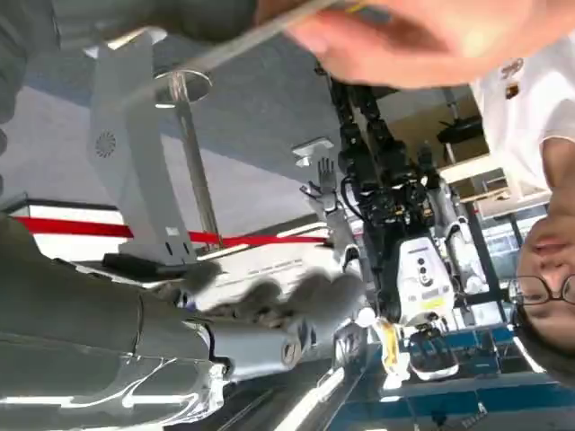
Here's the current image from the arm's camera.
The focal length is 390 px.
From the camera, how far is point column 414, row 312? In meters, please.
1.709 m
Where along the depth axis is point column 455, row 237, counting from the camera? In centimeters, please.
189.2 cm
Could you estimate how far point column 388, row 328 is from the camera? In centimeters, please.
174.9 cm
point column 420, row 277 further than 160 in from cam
No
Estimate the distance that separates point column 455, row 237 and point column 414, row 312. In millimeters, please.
442 mm
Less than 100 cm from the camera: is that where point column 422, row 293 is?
No
